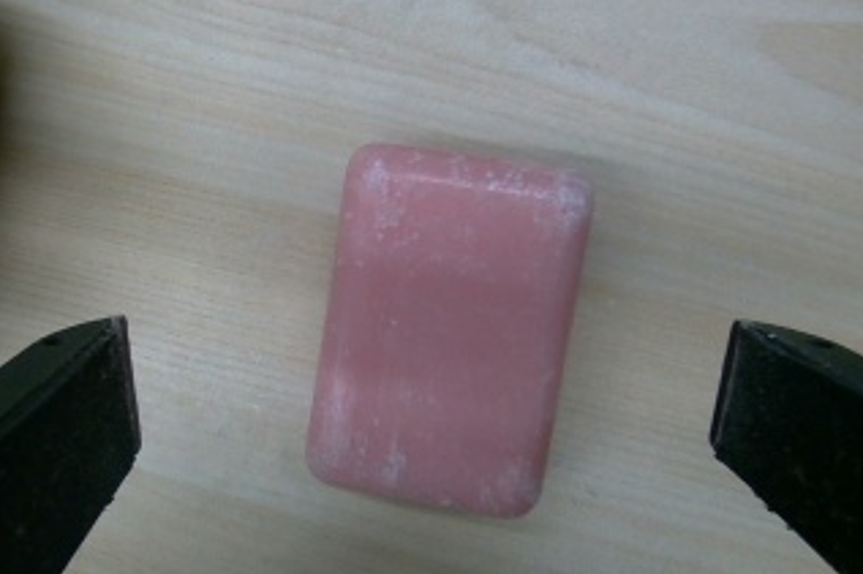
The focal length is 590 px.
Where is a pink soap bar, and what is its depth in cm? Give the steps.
Location: (464, 224)
Edge pixels: (418, 500), (475, 159)
Size in the image = √((475 - 418)² + (500 - 159)²) = 346 px
True size ≈ 7.3 cm
Distance = focal length · true size / size in the image = 590 · 7.3 / 346 = 12.4 cm
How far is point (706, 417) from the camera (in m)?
0.146
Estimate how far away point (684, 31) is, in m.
0.141
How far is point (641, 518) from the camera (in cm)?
14.9
